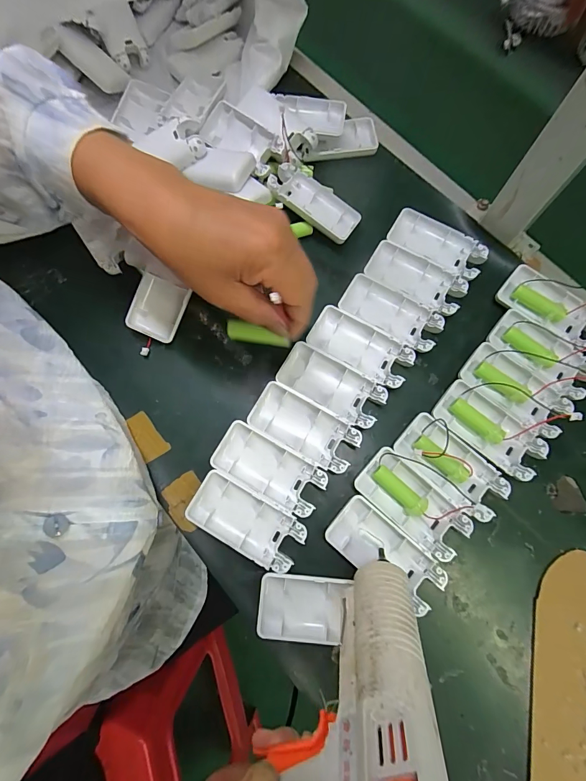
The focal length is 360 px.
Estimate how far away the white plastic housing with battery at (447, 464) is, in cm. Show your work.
Edge pixels: (413, 419), (507, 499)
Real span: about 10.4 cm
Apparent span = sqrt((507 - 413)^2 + (499 - 419)^2) = 123 px
Depth = focal length * real span / apparent span = 360 * 10.4 / 123 = 30.4 cm
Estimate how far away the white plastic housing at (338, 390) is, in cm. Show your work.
Edge pixels: (281, 365), (375, 420)
Real span: about 10.0 cm
Apparent span = sqrt((375 - 281)^2 + (420 - 365)^2) = 109 px
Depth = focal length * real span / apparent span = 360 * 10.0 / 109 = 33.0 cm
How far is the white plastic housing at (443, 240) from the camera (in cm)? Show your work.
Edge pixels: (395, 219), (483, 263)
Real span: about 9.8 cm
Apparent span = sqrt((483 - 395)^2 + (263 - 219)^2) = 98 px
Depth = focal length * real span / apparent span = 360 * 9.8 / 98 = 36.0 cm
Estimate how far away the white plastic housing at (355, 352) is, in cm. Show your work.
Edge pixels: (311, 328), (404, 380)
Real span: about 9.9 cm
Apparent span = sqrt((404 - 311)^2 + (380 - 328)^2) = 107 px
Depth = focal length * real span / apparent span = 360 * 9.9 / 107 = 33.3 cm
